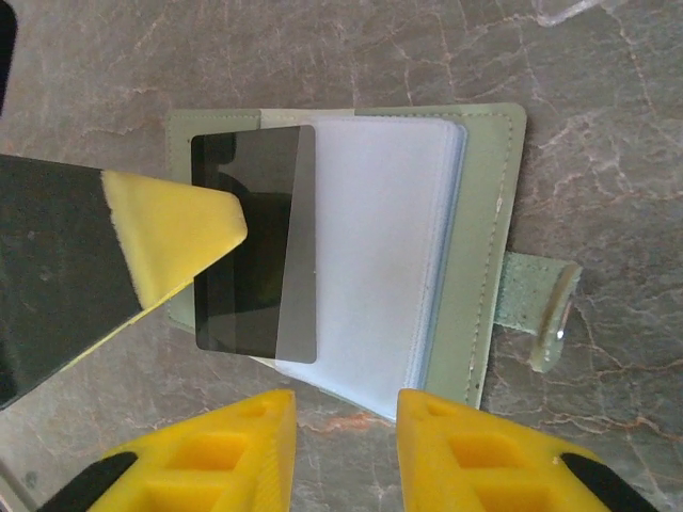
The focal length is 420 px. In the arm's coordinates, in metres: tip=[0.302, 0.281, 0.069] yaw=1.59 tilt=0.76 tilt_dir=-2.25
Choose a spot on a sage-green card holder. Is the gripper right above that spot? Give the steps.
Sage-green card holder: pixel (486, 235)
Spot straight below the gripper: (438, 362)
Offset right in the picture ≈ 0.015 m
Offset up in the picture ≈ 0.041 m
Picture right, in the arm's axes = (cos(yaw), sin(yaw)) = (cos(1.59), sin(1.59)) = (-0.019, 1.000)
Picture up, in the arm's axes = (-sin(yaw), cos(yaw)) = (-1.000, -0.019)
Move = offset right × picture right + offset up × picture up = 0.015 × (-0.019, 1.000) + 0.041 × (-1.000, -0.019) = (-0.041, 0.014) m
Target = tip + move = (0.302, 0.281) + (-0.041, 0.014) = (0.261, 0.295) m
Distance to move = √((-0.041)² + 0.014²) = 0.043 m
Lined up (within 0.02 m)? 0.043 ≥ 0.02, so no
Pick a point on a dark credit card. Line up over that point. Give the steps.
Dark credit card: pixel (254, 256)
Spot straight below the gripper: (438, 362)
Offset right in the picture ≈ -0.070 m
Offset up in the picture ≈ 0.034 m
Picture right, in the arm's axes = (cos(yaw), sin(yaw)) = (cos(1.59), sin(1.59)) = (-0.019, 1.000)
Picture up, in the arm's axes = (-sin(yaw), cos(yaw)) = (-1.000, -0.019)
Move = offset right × picture right + offset up × picture up = -0.070 × (-0.019, 1.000) + 0.034 × (-1.000, -0.019) = (-0.033, -0.071) m
Target = tip + move = (0.302, 0.281) + (-0.033, -0.071) = (0.269, 0.210) m
Distance to move = √((-0.033)² + (-0.071)²) = 0.078 m
Lined up before the move (within 0.02 m)? 0.078 ≥ 0.02, so no
